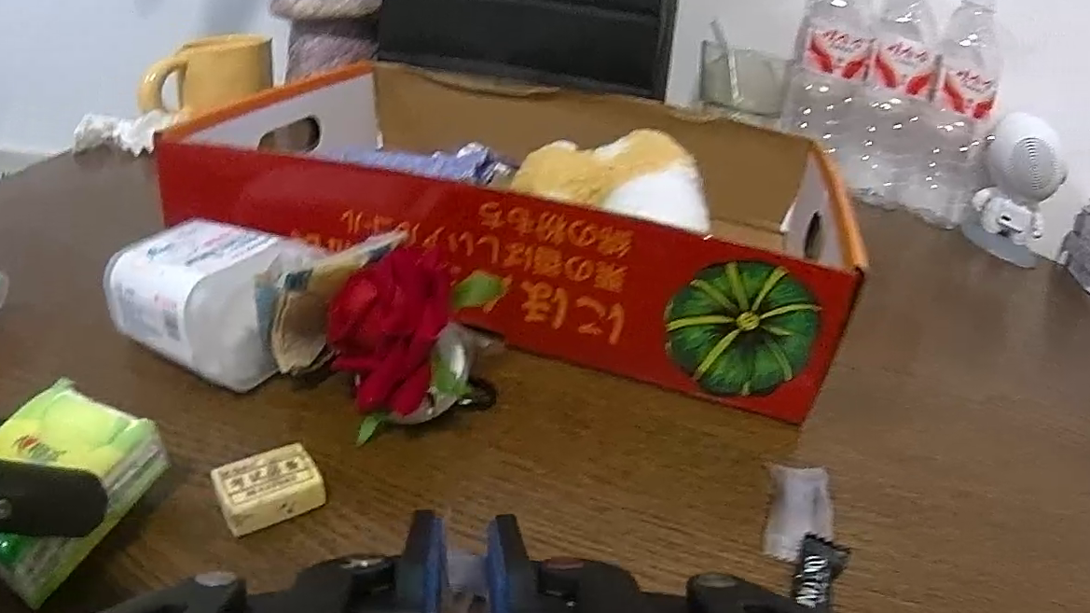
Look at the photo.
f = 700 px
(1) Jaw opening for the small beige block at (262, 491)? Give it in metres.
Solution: approx. 0.032 m
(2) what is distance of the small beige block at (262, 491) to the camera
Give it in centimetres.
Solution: approx. 20.5 cm
